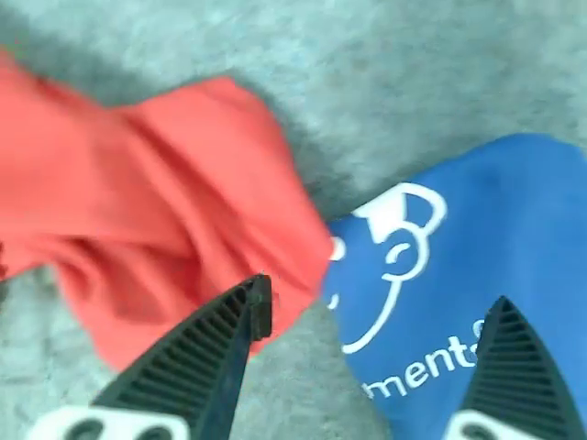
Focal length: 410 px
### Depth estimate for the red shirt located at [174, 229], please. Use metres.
0.198 m

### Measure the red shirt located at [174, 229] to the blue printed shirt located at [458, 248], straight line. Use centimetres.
13.1 cm

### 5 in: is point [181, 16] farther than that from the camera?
yes

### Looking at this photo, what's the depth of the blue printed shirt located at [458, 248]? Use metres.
0.182 m

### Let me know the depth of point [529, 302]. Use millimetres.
180 mm

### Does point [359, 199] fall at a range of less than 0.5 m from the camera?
yes

